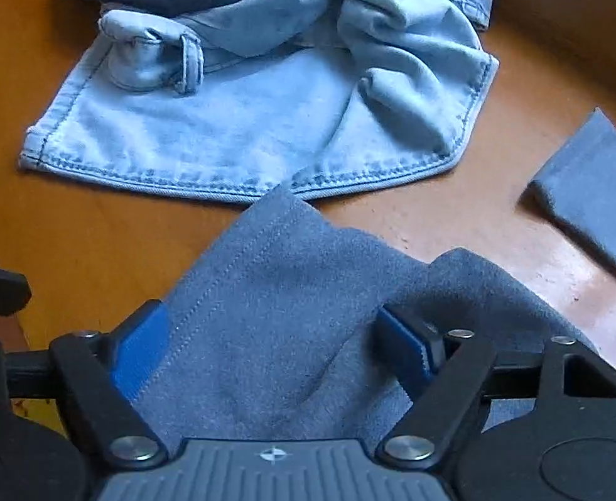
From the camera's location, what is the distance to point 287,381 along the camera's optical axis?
0.451ft

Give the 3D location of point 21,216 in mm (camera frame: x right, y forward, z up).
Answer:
(-126, 179, 12)

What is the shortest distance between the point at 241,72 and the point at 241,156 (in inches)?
2.47

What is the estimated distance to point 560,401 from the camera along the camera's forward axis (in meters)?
0.07

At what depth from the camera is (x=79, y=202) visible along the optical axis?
18.6 centimetres

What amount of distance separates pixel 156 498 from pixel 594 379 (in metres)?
0.08

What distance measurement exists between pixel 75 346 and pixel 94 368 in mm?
11

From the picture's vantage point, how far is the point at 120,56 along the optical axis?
0.731 ft

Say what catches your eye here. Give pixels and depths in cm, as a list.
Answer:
- grey-blue garment (293,289): 15.2 cm

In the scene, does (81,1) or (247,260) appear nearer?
(247,260)

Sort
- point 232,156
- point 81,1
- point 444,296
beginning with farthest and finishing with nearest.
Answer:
1. point 81,1
2. point 232,156
3. point 444,296

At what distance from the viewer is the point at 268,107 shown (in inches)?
8.70

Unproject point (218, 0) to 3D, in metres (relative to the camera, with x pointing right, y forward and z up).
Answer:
(-0.046, 0.215, 0.129)

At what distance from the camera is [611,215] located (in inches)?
7.50

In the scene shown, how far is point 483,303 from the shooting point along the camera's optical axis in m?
0.13

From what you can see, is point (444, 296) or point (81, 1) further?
point (81, 1)

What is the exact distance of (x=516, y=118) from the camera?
0.776 feet

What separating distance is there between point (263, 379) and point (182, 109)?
0.14 m
